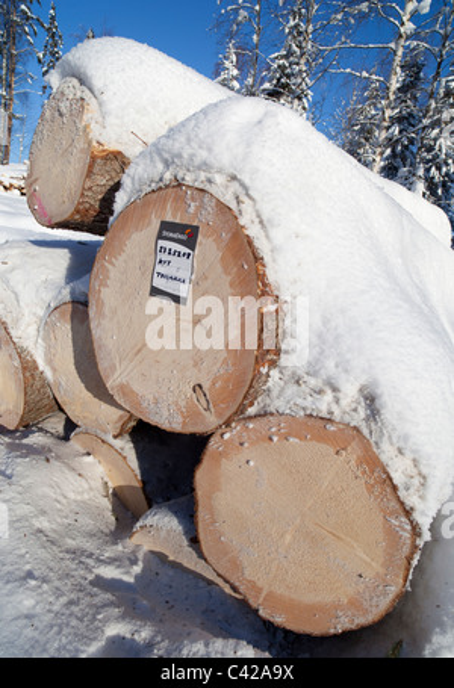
Estimate the snow-covered log @ (168, 325)'s real width, not how big it looks in the image.
a: 36 centimetres
b: 11 centimetres
c: 20 centimetres
=> a: 36 centimetres
Determine whether the sticker tag @ (174, 260) is wider than 12 centimetres.
a: Yes
b: No
=> b: No
Find the distance between the snow-covered log @ (168, 325) and the camera.
a: 205 centimetres
b: 40 centimetres
c: 119 centimetres
d: 69 centimetres
=> d: 69 centimetres
How long do you think the sticker tag @ (174, 260) is?
a: 57 centimetres
b: 11 centimetres
c: 33 centimetres
d: 19 centimetres
=> b: 11 centimetres
